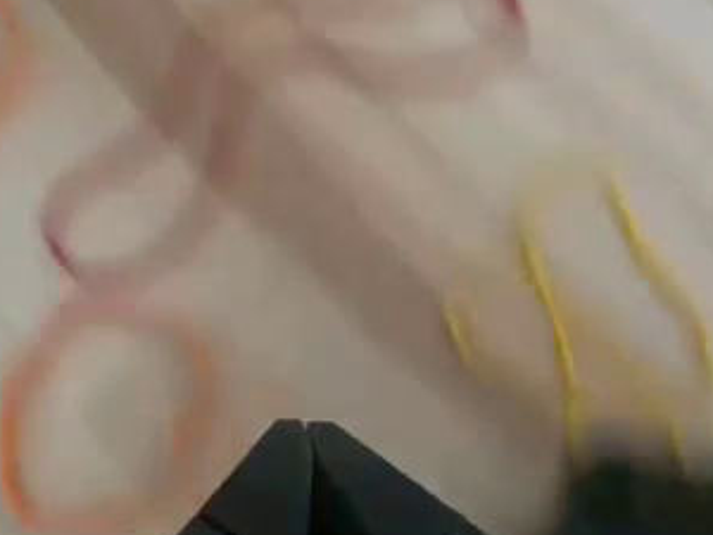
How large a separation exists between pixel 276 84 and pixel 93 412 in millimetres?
101

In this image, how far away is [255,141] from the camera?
20.9 cm

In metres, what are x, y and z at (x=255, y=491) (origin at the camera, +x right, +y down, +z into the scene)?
(-0.011, 0.023, 0.079)

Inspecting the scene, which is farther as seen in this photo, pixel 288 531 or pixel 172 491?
pixel 172 491

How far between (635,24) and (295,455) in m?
0.183

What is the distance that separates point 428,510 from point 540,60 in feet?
0.561

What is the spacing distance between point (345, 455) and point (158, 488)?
0.358ft

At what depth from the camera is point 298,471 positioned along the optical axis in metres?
0.085

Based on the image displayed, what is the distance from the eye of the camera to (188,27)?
0.215 m

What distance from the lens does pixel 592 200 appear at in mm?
214

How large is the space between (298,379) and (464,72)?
95mm

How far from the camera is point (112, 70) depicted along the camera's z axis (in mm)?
210

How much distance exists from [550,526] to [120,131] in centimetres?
15.0

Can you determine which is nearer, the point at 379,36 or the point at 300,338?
the point at 300,338

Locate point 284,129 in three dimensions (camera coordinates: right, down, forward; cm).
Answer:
(-2.0, -3.7, 21.1)

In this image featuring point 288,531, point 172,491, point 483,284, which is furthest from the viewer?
point 483,284

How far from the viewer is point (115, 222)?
0.655 ft

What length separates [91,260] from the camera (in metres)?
0.197

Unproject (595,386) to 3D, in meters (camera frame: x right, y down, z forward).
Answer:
(0.059, 0.030, 0.202)

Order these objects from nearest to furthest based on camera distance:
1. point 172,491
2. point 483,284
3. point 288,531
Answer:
point 288,531 → point 172,491 → point 483,284

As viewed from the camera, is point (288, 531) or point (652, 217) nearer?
point (288, 531)

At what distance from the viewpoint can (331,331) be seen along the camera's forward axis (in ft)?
0.651

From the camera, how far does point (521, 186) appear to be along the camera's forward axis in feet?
0.699
